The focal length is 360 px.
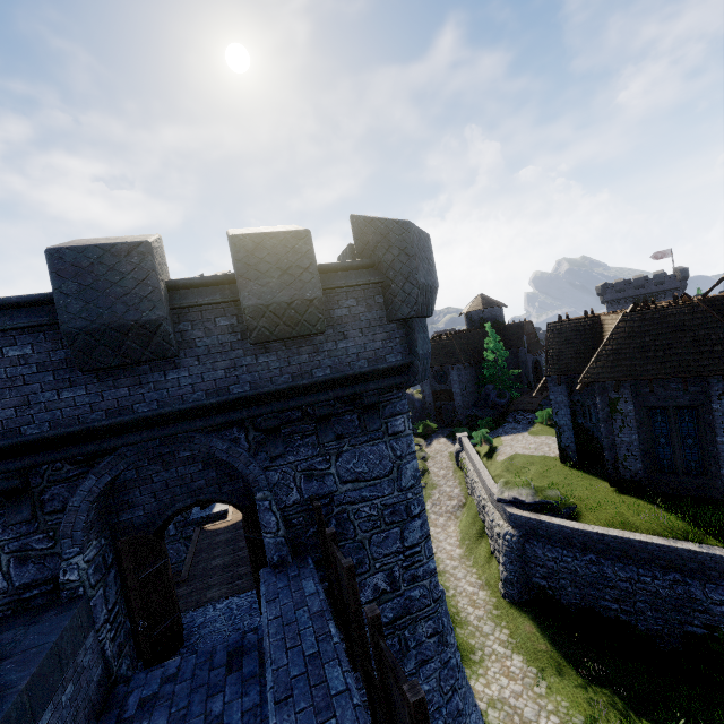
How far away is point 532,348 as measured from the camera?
47.8m

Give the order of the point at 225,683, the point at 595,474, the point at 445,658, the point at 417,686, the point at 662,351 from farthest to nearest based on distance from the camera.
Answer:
the point at 595,474
the point at 662,351
the point at 445,658
the point at 225,683
the point at 417,686

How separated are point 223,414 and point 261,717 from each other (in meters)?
4.41

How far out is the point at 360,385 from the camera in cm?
718

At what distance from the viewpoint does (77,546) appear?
5977mm

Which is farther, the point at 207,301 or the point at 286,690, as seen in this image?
the point at 207,301

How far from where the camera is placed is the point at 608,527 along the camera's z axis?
16844 mm

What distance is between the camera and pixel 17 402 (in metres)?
5.41

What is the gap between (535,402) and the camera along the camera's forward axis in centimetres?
4078

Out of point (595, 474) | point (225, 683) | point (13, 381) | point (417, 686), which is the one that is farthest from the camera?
point (595, 474)

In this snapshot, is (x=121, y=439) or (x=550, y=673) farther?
(x=550, y=673)

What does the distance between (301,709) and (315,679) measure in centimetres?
36

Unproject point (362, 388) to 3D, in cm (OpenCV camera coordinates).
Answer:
(1, 52, 714)

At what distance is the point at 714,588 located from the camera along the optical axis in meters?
13.4

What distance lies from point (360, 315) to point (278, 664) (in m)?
5.49

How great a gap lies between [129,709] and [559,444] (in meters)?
24.2

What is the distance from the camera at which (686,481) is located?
17188 mm

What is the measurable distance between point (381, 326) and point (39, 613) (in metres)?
7.28

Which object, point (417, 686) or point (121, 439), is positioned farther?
point (121, 439)

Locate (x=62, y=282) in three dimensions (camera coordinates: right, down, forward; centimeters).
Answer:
(-427, -114, 517)

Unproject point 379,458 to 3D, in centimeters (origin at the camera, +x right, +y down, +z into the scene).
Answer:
(37, 205, 767)

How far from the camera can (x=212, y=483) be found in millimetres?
7613

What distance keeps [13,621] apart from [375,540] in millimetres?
5984
